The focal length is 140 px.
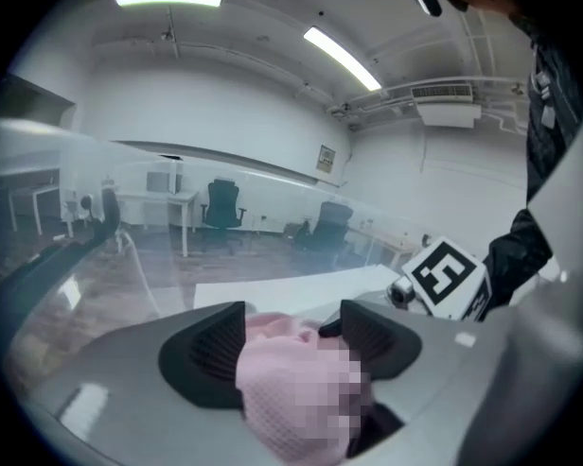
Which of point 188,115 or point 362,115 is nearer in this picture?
point 188,115

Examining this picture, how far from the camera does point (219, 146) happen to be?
197.4 centimetres

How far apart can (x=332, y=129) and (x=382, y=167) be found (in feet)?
4.617

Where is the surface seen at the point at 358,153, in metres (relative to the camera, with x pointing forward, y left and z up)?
(2.929, -1.580, 1.893)

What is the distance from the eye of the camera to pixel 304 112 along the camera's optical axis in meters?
2.311

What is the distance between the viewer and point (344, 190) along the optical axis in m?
3.283

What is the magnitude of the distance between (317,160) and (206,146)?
7.099 feet

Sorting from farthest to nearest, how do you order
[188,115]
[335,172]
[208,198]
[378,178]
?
[335,172]
[378,178]
[188,115]
[208,198]

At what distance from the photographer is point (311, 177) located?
9.797 ft

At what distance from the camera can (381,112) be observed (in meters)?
2.142

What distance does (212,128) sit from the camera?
180.0 cm

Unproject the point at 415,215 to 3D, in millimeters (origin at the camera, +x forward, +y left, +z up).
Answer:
(1968, -2136, 304)

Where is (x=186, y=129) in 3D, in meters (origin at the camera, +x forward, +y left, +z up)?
(1.633, 1.637, 1.599)

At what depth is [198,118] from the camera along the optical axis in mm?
1635

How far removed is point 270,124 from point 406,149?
2590 mm

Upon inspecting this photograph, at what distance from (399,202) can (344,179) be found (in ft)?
4.830

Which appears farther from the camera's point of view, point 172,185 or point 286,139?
point 286,139

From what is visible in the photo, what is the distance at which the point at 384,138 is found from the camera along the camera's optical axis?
235.0cm

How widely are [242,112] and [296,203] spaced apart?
2.695m

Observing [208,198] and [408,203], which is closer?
[208,198]

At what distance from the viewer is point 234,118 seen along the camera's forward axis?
1877 mm

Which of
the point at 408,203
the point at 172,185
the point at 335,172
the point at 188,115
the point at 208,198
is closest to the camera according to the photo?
the point at 172,185

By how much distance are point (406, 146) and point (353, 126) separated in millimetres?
1429
